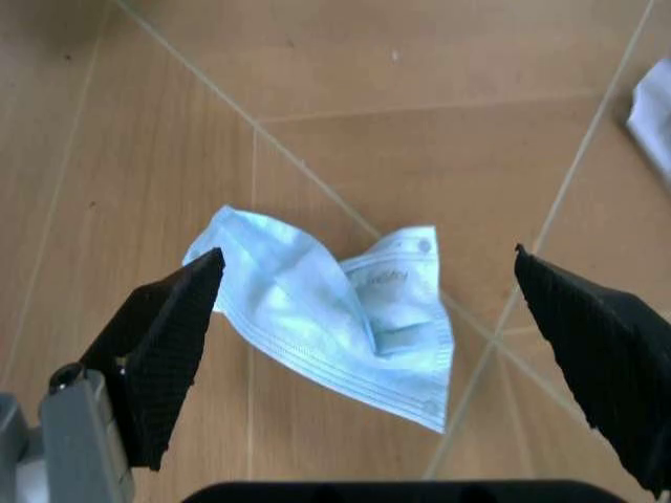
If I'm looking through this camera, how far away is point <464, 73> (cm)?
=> Approximately 29.2 cm.
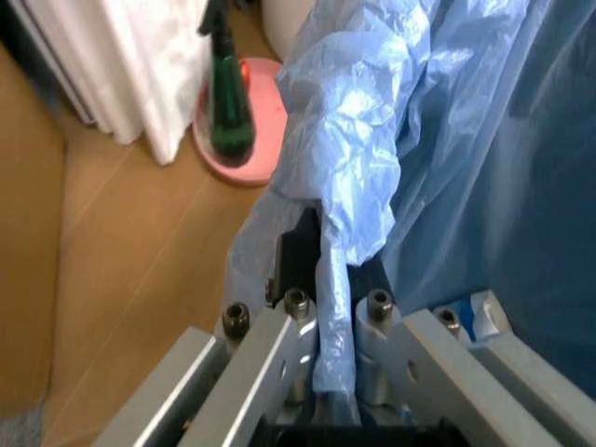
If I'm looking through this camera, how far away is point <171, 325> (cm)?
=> Approximately 43.7 cm.
